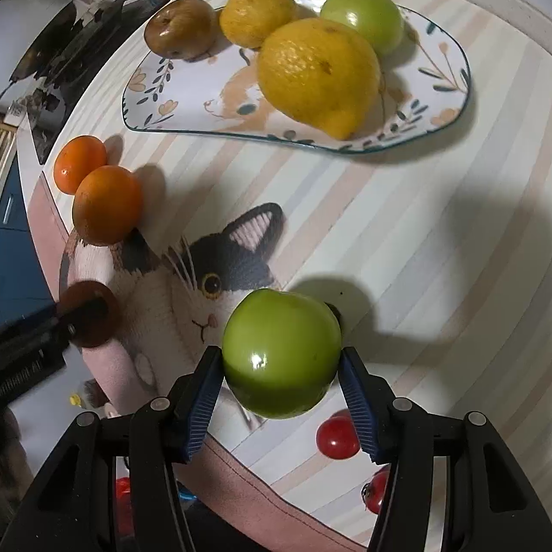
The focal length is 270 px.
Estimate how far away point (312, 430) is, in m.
0.145
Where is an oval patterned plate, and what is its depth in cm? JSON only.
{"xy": [211, 95], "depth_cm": 16.3}
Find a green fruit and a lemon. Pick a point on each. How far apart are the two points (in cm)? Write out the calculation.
Green fruit: pixel (280, 340), depth ≈ 9.5 cm
Lemon: pixel (319, 71), depth ≈ 8.5 cm
Difference across the image ≈ 11.1 cm
Depth difference = 9.5 − 8.5 = 1.0 cm
Distance = √(difference across the image² + depth difference²) = √(11.1² + 1.0²) = 11.1 cm
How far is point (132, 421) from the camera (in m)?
0.062
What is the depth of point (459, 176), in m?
0.119
